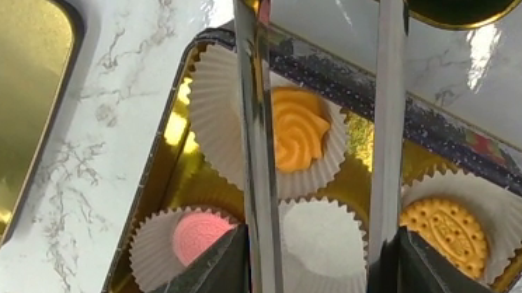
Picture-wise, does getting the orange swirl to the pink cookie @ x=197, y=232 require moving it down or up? down
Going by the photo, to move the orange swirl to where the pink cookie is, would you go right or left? left
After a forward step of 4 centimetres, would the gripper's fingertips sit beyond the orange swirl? no
